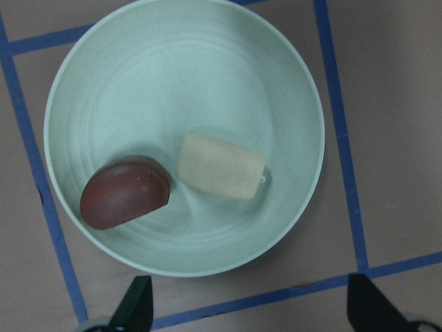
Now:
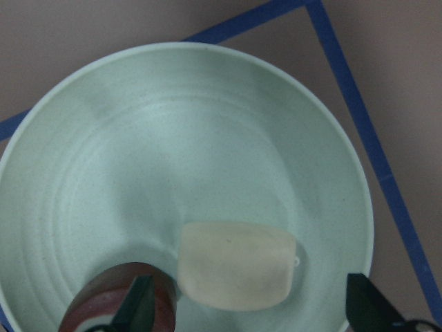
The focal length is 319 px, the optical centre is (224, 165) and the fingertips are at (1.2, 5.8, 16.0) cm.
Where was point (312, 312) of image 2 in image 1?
[266, 220]
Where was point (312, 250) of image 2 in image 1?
[276, 177]
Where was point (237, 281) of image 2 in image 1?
[219, 173]
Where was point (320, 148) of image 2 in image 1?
[297, 100]
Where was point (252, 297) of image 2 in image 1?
[227, 187]
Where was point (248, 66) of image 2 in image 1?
[260, 26]
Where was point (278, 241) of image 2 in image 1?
[253, 156]
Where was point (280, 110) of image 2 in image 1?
[275, 66]
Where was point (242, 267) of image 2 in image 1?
[224, 166]
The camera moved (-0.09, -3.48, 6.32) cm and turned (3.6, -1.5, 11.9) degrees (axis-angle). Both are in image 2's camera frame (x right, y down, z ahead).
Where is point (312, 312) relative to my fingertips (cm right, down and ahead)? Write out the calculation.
Match in image 1: (266, 220)
Lens distortion: small
Corrected for the turn = (266, 220) rotated by (-3.6, 1.5, -11.9) degrees = (288, 230)
Parallax in y = 230 − 312 = -82 px
Pixels from centre = 230 − 165 = 65 px
Depth = (focal length × move down − pixels from centre × move ahead) / parallax = (319 × (-3.48) − 65 × 6.32) / (-82) = (-1110.12 − 410.8) / (-82) = -1520.92 / (-82) = 18.5 cm
Right of the camera = (x − centre x) × depth / focal length = (312 − 224) × 18.5 / 319 = 5.1 cm
Down from the camera = (y − centre y) × depth / focal length = (312 − 165) × 18.5 / 319 = 8.5 cm
Offset = (right, down, depth) − fingertips = (5.1, 8.5, 18.5) − (1.2, 5.8, 16.0) = (3.9, 2.7, 2.5) cm
Between the fingers? no
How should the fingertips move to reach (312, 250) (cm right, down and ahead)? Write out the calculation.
Match in image 1: (276, 177)
Lens distortion: small
Corrected for the turn = (276, 177) rotated by (-3.6, 1.5, -11.9) degrees = (288, 185)
Parallax in y = 185 − 250 = -65 px
Pixels from centre = 185 − 165 = 20 px
Depth = (focal length × move down − pixels from centre × move ahead) / parallax = (319 × (-3.48) − 20 × 6.32) / (-65) = (-1110.12 − 126.4) / (-65) = -1236.52 / (-65) = 19.0 cm
Right of the camera = (x − centre x) × depth / focal length = (312 − 224) × 19.0 / 319 = 5.2 cm
Down from the camera = (y − centre y) × depth / focal length = (250 − 165) × 19.0 / 319 = 5.1 cm
Offset = (right, down, depth) − fingertips = (5.2, 5.1, 19.0) − (1.2, 5.8, 16.0) = (4.0, -0.7, 3.0) cm
Between the fingers? no
